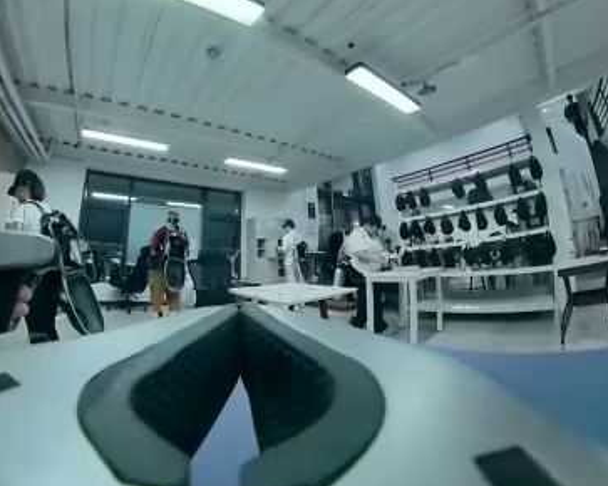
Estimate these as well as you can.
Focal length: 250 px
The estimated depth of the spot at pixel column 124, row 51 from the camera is 1573 mm.
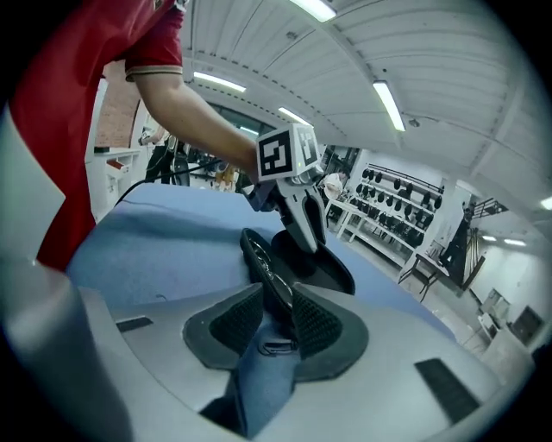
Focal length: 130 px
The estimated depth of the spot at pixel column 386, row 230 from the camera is 2494 mm.
